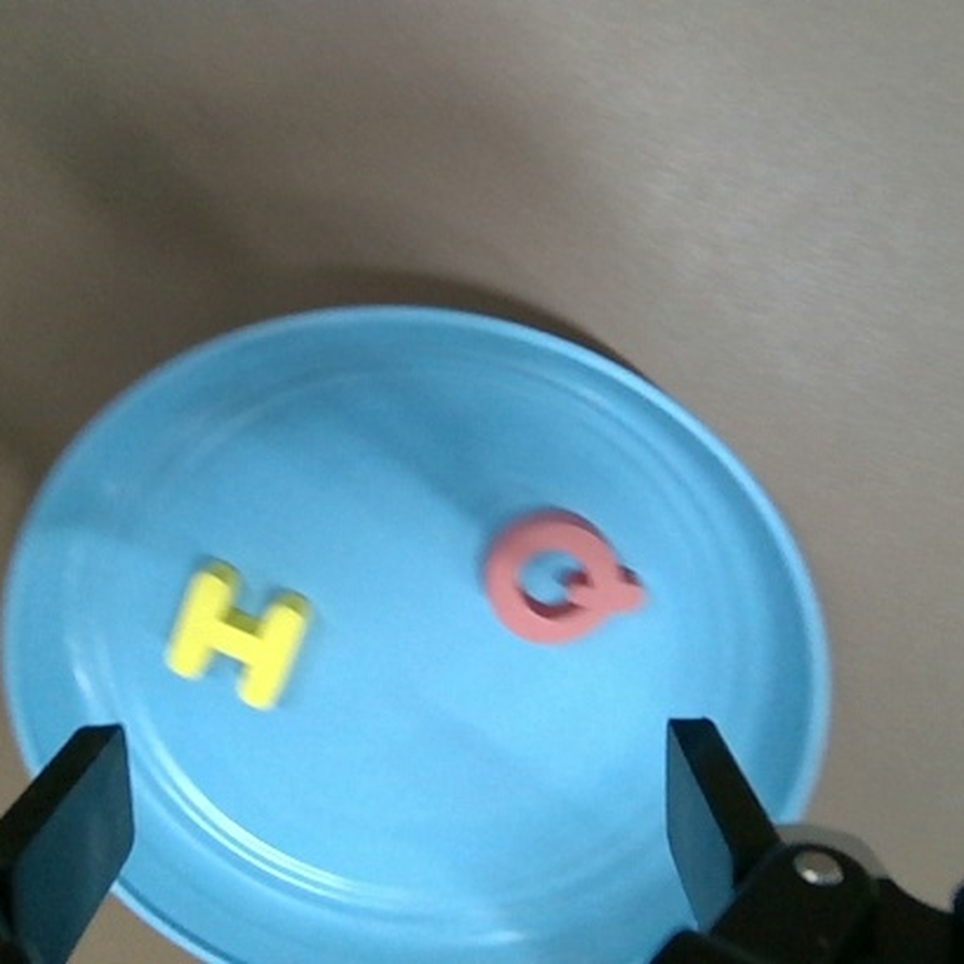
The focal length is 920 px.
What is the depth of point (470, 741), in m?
0.243
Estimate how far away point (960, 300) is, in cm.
20.8
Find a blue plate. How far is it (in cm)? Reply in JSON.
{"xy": [411, 826], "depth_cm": 25.1}
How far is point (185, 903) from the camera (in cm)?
24.6
